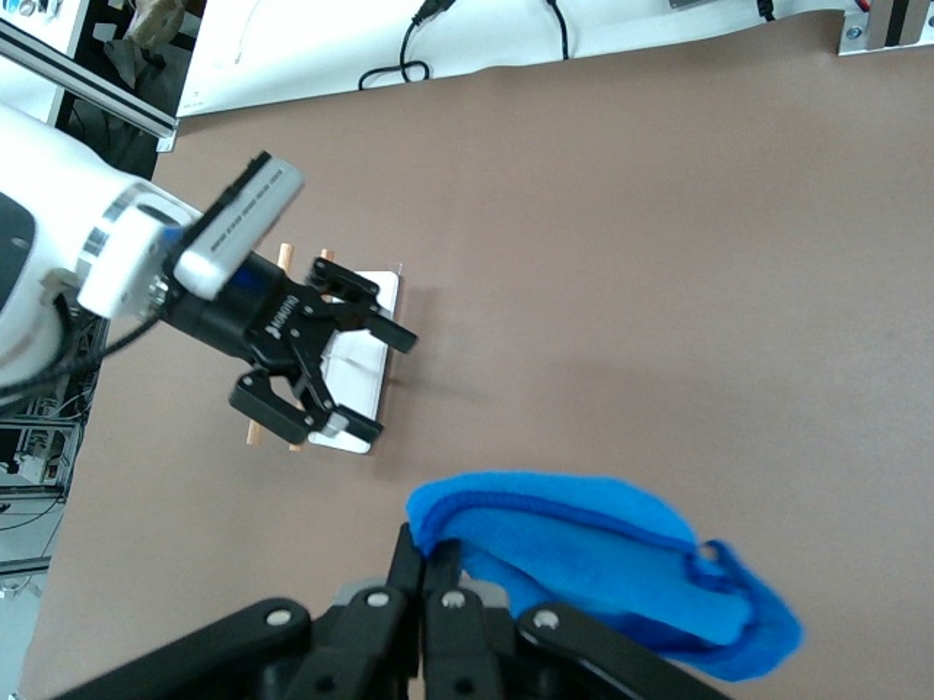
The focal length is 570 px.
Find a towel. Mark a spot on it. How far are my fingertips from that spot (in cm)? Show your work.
Where the fingertips would meet: pixel (433, 557), depth ≈ 16.4 cm
Towel: pixel (613, 563), depth ≈ 15.9 cm
Ahead = object depth - fingertip depth = 15.9 - 16.4 = -0.5 cm
Right of the fingertips ≈ 5.1 cm
Down from the fingertips ≈ 0.0 cm
Total distance = √(ahead² + right² + down²) = √((-0.5)² + 5.1² + 0.0²) = 5.1 cm
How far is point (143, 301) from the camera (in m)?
0.390
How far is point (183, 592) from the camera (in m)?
0.875
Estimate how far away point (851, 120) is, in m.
0.517
